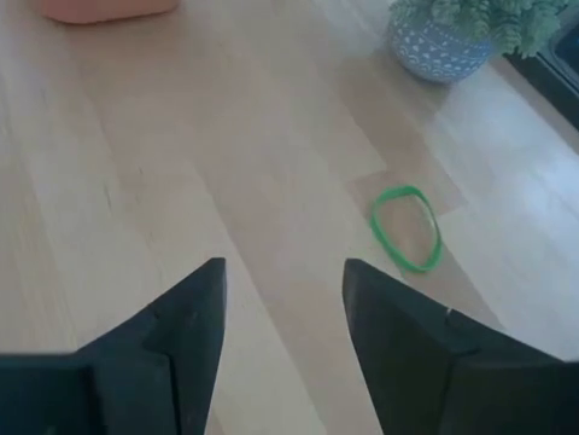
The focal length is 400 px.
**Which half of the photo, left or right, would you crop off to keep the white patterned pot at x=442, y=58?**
left

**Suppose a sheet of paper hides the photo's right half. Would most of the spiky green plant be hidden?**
yes

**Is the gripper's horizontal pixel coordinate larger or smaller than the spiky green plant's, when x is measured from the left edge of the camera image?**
smaller

